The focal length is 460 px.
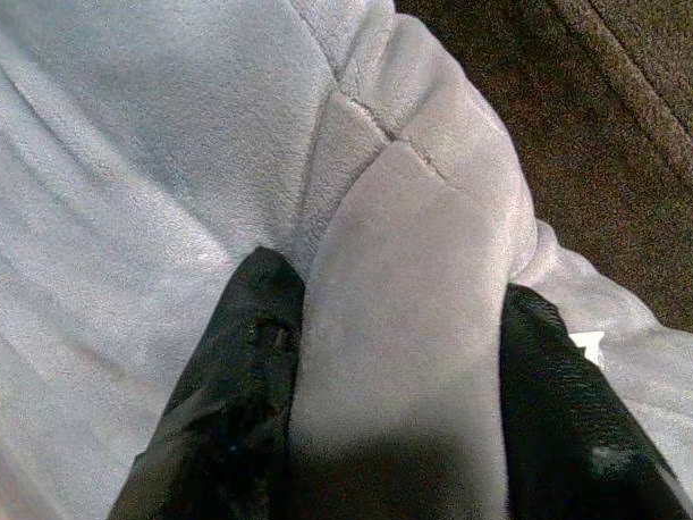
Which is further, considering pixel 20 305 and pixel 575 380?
pixel 20 305

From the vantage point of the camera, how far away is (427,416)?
0.208ft

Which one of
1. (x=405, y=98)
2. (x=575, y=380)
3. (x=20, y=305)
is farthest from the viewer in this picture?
(x=20, y=305)

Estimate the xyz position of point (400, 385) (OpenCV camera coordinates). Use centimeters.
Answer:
(0.8, 1.8, 6.4)

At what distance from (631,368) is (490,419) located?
0.08 meters

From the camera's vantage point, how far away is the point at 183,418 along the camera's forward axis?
2.38 inches

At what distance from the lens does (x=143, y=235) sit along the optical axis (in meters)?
0.10

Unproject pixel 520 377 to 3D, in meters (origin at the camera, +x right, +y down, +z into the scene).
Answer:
(0.025, 0.017, 0.066)

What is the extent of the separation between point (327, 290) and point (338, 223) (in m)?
0.01

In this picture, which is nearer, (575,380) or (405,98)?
(575,380)

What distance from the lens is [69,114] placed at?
93 millimetres

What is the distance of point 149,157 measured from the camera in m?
0.09

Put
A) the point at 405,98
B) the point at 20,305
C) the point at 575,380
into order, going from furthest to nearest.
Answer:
the point at 20,305
the point at 405,98
the point at 575,380

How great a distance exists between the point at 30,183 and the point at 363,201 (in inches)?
3.00

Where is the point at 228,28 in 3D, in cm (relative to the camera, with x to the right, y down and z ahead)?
(-2.0, -3.9, 7.8)

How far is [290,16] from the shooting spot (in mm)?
78

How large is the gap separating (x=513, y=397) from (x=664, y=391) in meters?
0.07

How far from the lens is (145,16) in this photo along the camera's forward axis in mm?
78

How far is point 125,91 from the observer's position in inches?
3.38

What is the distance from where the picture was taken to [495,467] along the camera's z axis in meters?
0.06

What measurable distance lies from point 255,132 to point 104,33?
3.1 centimetres

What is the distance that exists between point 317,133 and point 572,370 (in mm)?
56

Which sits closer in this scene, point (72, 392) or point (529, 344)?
point (529, 344)
